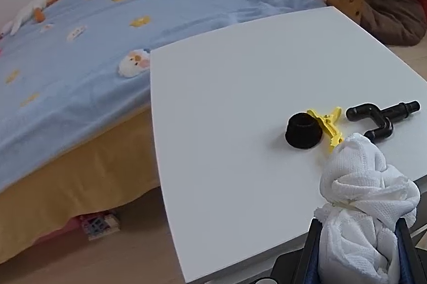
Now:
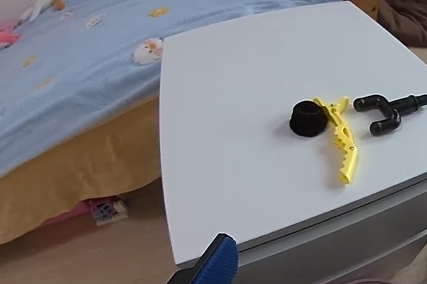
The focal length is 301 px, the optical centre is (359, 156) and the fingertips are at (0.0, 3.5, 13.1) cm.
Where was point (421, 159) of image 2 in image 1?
[414, 164]
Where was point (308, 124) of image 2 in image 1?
[304, 136]
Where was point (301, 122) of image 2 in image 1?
[297, 134]
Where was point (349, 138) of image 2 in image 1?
[344, 148]
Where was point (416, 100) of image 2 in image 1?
[406, 107]
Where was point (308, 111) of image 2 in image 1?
[304, 123]
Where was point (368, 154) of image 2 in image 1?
[363, 163]
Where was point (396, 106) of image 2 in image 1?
[388, 114]
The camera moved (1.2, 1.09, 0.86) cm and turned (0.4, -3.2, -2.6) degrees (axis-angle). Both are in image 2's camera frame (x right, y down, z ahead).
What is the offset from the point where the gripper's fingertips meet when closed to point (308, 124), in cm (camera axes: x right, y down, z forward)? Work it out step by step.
Same point in image 1: (304, 136)
Lens distortion: small
With the camera's turn undone = (304, 136) rotated by (-0.4, 3.2, 2.6) degrees = (322, 136)
Shift in x = 322 - 308 = 14 px
Pixels from centre = 322 - 359 = -37 px
Depth = (focal length * move right - pixels from centre * move ahead) / shift = (301 * 1.2 - (-37) * 0.86) / 14 = (361.2 - (-31.82)) / 14 = 393.02 / 14 = 28.1 cm
Right of the camera = (x - centre x) * depth / focal length = (308 - 359) * 28.1 / 301 = -4.8 cm
Down from the camera = (y - centre y) * depth / focal length = (124 - 156) * 28.1 / 301 = -3.0 cm
Offset = (right, down, depth) - fingertips = (-4.8, -3.0, 28.1) - (0.0, 3.5, 13.1) = (-4.8, -6.5, 15.0) cm
Between the fingers? no
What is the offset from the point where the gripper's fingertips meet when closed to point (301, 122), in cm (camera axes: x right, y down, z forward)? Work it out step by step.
Same point in image 1: (297, 134)
Lens distortion: small
With the camera's turn undone = (297, 134) rotated by (-0.4, 3.2, 2.6) degrees = (315, 134)
Shift in x = 315 - 301 = 14 px
Pixels from centre = 315 - 359 = -44 px
Depth = (focal length * move right - pixels from centre * move ahead) / shift = (301 * 1.2 - (-44) * 0.86) / 14 = (361.2 - (-37.84)) / 14 = 399.04 / 14 = 28.5 cm
Right of the camera = (x - centre x) * depth / focal length = (301 - 359) * 28.5 / 301 = -5.5 cm
Down from the camera = (y - centre y) * depth / focal length = (122 - 156) * 28.5 / 301 = -3.2 cm
Offset = (right, down, depth) - fingertips = (-5.5, -3.2, 28.5) - (0.0, 3.5, 13.1) = (-5.5, -6.7, 15.4) cm
Between the fingers? no
